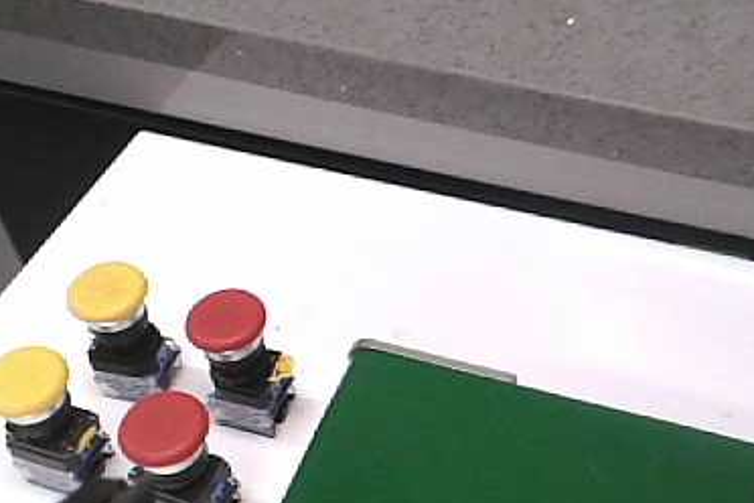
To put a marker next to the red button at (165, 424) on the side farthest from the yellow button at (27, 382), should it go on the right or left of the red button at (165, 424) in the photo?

right

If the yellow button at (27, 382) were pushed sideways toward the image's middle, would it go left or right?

right

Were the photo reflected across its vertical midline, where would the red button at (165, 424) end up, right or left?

right

